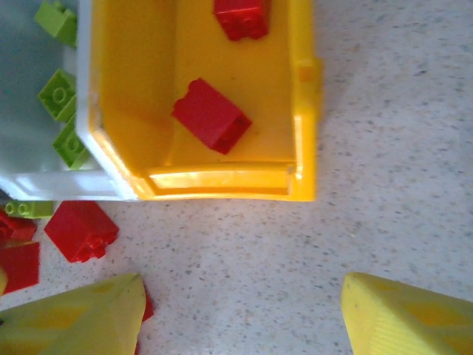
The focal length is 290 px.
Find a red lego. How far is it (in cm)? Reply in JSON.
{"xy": [208, 114], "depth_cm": 18.6}
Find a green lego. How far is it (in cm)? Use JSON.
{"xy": [55, 18], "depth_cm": 23.3}
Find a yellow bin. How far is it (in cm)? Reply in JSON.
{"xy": [153, 46], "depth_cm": 20.4}
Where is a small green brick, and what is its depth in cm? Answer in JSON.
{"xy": [32, 210], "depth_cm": 25.1}
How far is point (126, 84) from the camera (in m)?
0.176
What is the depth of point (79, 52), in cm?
16.5
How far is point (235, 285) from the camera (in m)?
0.211
